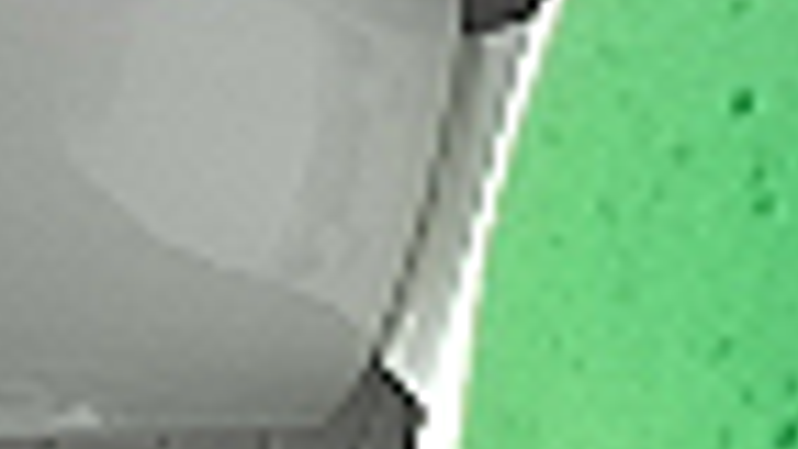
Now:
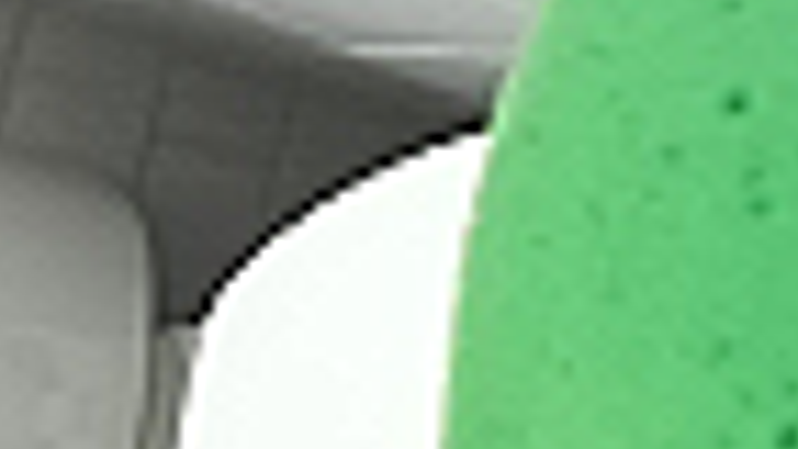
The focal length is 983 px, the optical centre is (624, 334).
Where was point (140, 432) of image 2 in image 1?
[445, 116]
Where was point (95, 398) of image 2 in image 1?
[413, 78]
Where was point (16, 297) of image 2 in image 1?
out of view
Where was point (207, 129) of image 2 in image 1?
out of view
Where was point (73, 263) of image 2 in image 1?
out of view
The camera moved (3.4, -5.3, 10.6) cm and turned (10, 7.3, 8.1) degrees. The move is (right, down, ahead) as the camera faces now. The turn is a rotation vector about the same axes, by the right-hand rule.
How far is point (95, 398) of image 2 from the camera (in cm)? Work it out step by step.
In image 1: (413, 78)
Lens distortion: small
Corrected for the turn = (413, 78) rotated by (-10, -7.3, -8.1) degrees = (263, 290)
Disparity in x = 263 - 95 = 168 px
Pixels from centre = 263 - 624 = -361 px
Depth = (focal length · move right - pixels from centre · move ahead) / disparity = (983 · 3.4 - (-361) · 10.6) / 168 = (3342.2 - (-3826.6)) / 168 = 7168.8 / 168 = 42.7 cm
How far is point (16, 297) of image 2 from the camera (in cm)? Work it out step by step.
In image 1: out of view, so can't triangulate
Depth by eye ≈ 41.3 cm
